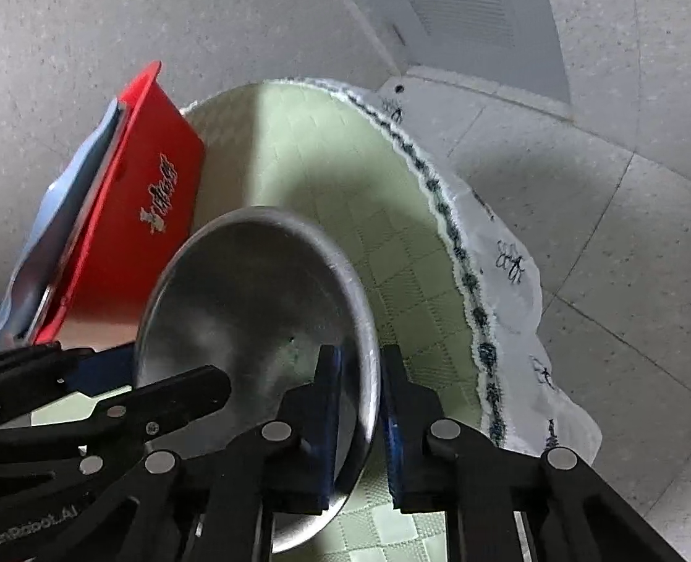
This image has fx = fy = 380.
Input: Is there a steel bowl in view? Return a boolean.
Output: true
Input: What's the camera's distance to the speckled grey floor near (x=673, y=222)? No need to be exact.
Output: 753 millimetres
Input: distance camera the point at (x=487, y=354)
No need to be exact.
Output: 112 millimetres
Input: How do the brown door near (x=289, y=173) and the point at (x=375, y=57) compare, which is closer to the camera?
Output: I can't tell, because I don't see any brown door.
